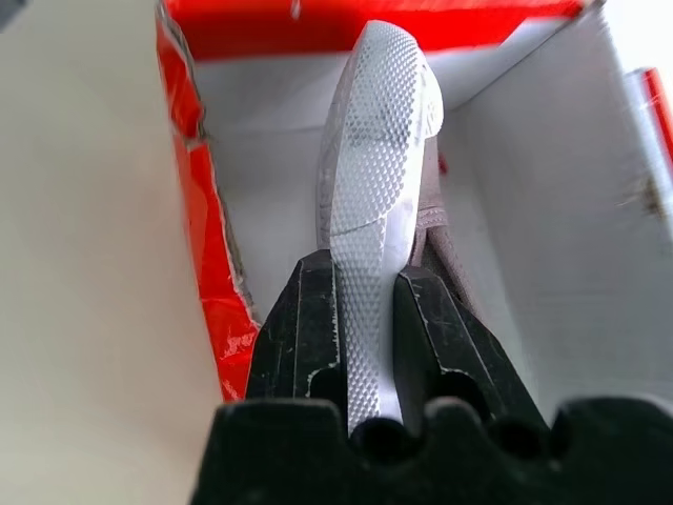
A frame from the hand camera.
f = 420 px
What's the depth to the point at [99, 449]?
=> 134 mm, roughly.
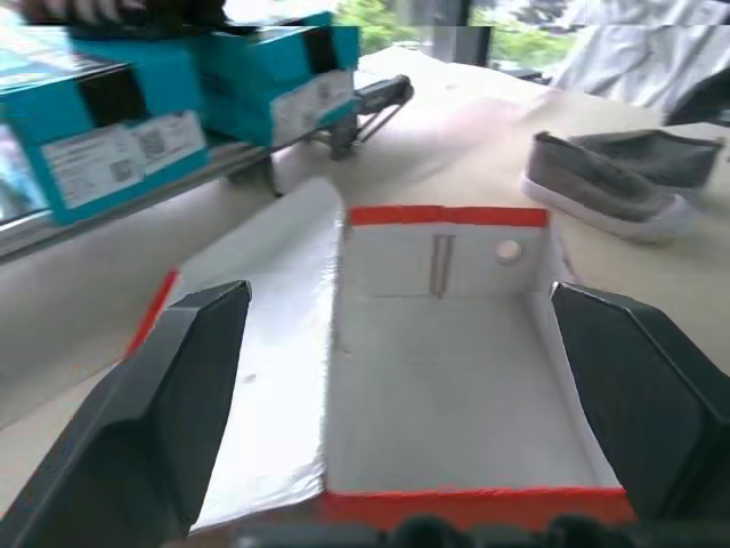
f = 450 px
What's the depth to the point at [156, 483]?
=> 66 mm, roughly.
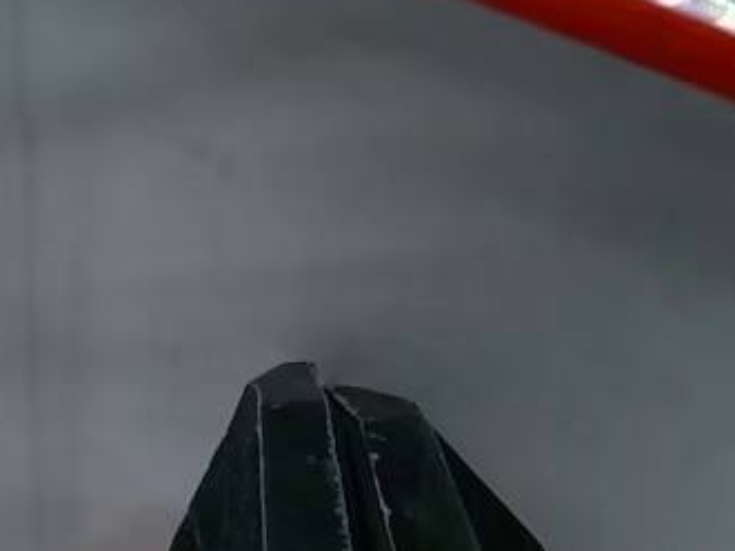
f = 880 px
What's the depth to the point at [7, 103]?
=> 110 mm, roughly.
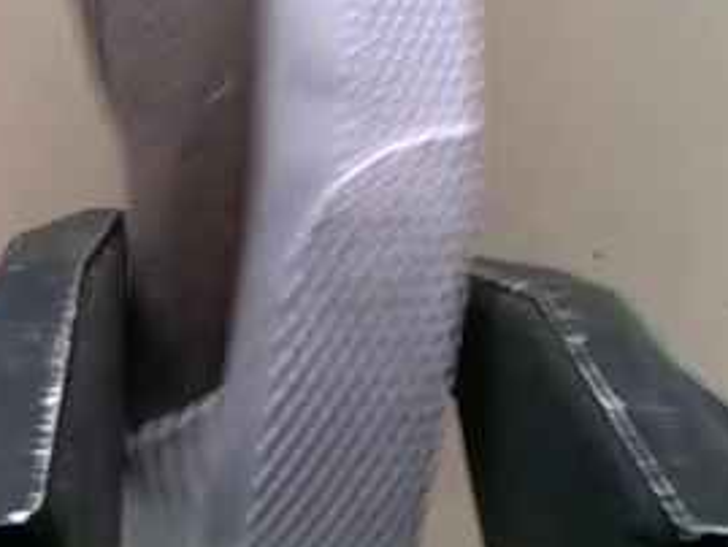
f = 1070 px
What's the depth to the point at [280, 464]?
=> 80 mm, roughly.
